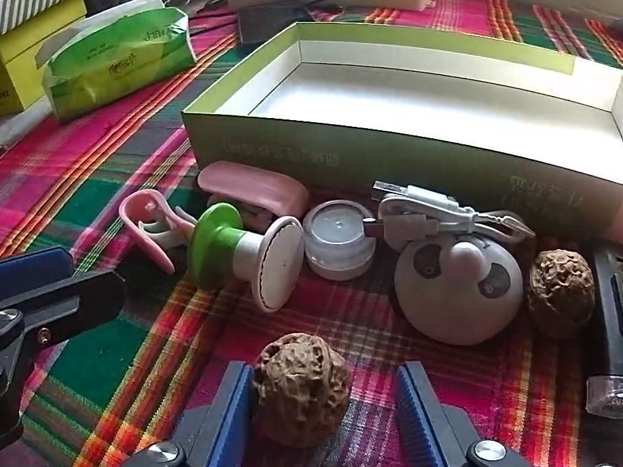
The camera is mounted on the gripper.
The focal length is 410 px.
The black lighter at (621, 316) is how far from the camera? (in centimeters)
10.9 centimeters or so.
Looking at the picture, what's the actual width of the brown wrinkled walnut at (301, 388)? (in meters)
I'd estimate 0.027 meters.
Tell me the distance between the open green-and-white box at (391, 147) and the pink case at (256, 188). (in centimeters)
Looks like 5.7 centimeters.
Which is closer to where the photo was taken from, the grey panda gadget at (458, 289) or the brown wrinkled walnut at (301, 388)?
Closer: the brown wrinkled walnut
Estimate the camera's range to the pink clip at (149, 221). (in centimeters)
Depth: 17.9 centimeters.
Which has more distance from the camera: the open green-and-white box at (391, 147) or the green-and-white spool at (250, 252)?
The farther one is the open green-and-white box.
